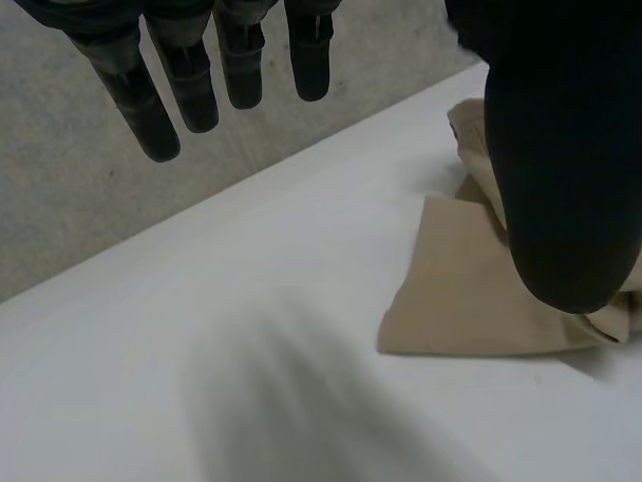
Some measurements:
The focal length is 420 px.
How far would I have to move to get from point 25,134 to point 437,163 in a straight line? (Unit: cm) 54.8
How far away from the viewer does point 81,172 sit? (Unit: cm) 60.8
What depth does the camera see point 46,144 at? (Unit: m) 0.579
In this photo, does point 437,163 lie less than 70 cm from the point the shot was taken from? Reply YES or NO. YES.
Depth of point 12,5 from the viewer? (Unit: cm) 52.5
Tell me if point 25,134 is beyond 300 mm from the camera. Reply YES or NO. YES.
